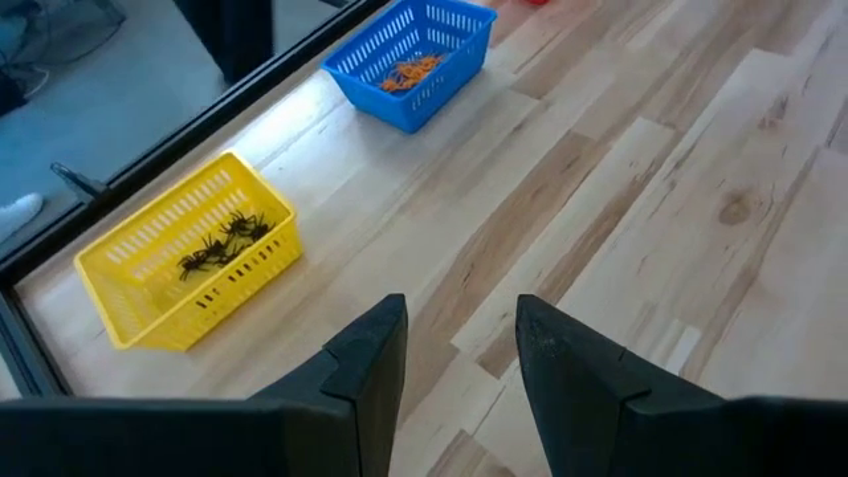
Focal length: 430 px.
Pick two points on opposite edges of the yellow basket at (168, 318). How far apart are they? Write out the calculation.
Actual span ≈ 11.6 cm
Opposite edges: (152, 203), (228, 313)
Apparent span = √((228 − 152)² + (313 − 203)²) = 134 px
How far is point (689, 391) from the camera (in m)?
0.062
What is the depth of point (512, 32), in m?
0.498
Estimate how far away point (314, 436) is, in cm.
4.0
